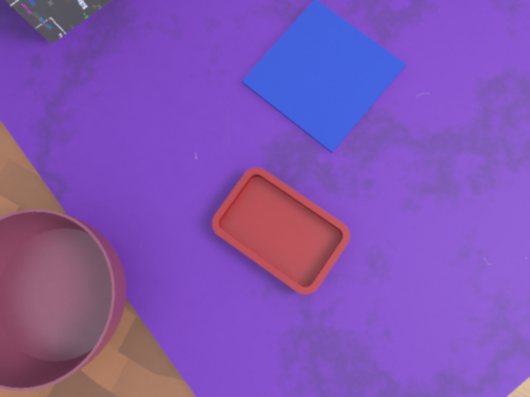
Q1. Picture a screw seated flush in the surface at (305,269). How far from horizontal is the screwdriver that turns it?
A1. 90°

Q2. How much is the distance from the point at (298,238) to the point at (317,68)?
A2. 13.5 centimeters

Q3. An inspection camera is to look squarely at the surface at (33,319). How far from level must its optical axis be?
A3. 90°

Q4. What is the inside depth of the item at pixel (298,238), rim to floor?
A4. 0.8 centimeters

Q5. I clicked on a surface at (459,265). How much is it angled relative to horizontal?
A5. 0°

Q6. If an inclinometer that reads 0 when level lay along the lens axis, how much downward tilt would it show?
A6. 80°

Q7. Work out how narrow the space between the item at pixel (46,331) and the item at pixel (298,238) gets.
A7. 6.8 centimeters

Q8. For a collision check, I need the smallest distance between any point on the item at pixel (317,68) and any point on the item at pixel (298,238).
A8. 4.2 centimeters

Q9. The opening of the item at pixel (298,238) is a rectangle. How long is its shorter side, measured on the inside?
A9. 4.9 centimeters

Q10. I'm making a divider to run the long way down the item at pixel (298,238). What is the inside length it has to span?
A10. 8.0 centimeters

